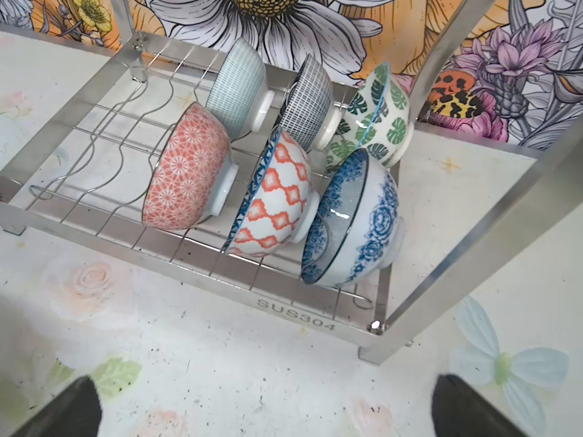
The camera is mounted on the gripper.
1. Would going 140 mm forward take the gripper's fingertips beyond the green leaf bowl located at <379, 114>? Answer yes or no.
no
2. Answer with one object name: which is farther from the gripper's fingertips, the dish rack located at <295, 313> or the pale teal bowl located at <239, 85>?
pale teal bowl
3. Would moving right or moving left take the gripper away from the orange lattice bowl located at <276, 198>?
left
